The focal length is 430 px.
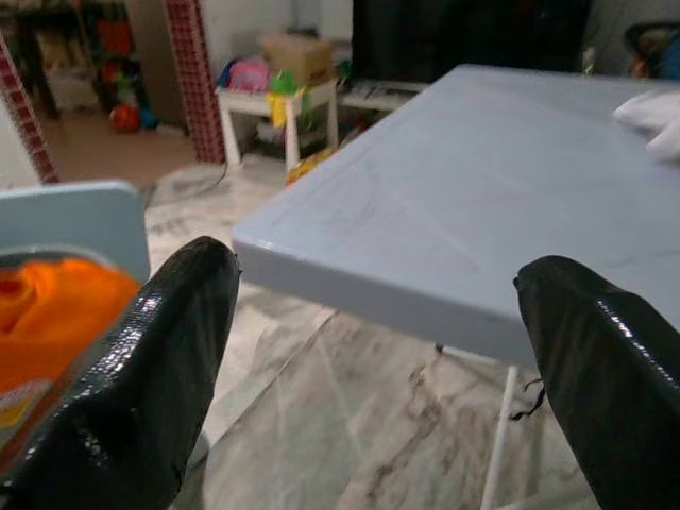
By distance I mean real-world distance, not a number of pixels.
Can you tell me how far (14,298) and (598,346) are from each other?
489 millimetres

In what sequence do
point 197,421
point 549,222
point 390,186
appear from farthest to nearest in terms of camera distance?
point 390,186, point 549,222, point 197,421

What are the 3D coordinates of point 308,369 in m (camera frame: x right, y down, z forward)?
(-0.083, 0.313, 1.149)

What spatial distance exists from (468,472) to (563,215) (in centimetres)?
73.9

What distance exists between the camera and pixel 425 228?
340 mm

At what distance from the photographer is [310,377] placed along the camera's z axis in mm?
1125

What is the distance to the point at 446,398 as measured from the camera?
1.055 metres

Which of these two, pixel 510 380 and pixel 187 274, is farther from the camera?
pixel 510 380

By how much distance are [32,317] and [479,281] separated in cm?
40.4

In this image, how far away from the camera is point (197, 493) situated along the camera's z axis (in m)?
0.884

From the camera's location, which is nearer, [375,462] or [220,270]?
[220,270]

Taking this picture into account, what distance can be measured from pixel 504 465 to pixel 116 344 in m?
1.039

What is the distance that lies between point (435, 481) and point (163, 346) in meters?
0.974

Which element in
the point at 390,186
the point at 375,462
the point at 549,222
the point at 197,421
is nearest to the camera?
the point at 197,421

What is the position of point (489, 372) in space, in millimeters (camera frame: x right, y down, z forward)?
(392, 313, 1116)

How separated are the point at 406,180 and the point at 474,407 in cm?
80.1

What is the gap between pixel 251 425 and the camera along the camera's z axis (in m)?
1.011

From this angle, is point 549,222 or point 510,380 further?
point 510,380

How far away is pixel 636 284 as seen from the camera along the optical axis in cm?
28.3

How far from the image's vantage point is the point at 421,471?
0.909 meters

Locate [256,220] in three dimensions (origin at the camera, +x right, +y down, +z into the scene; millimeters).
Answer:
(-69, -27, 356)

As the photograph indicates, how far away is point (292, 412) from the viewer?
1.038m

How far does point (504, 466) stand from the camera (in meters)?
0.916
